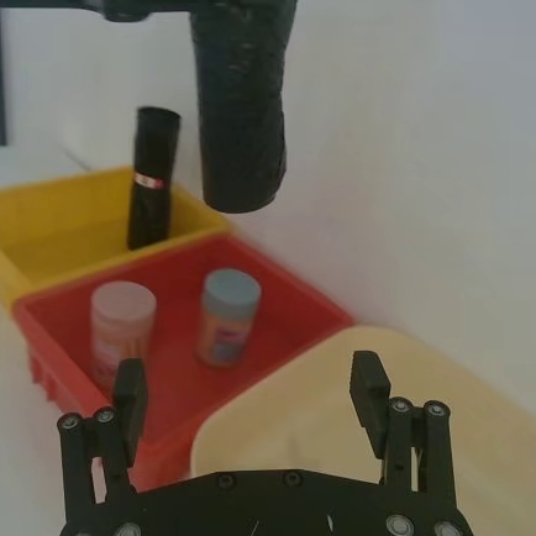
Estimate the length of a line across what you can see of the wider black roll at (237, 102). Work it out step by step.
Actual size ≈ 11.3 cm
Edge pixels: (229, 211), (244, 8)
Apparent size = √((244 - 229)² + (211 - 8)²) = 204 px
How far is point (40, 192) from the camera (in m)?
0.531
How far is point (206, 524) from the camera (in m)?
0.107
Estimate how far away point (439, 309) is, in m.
0.400
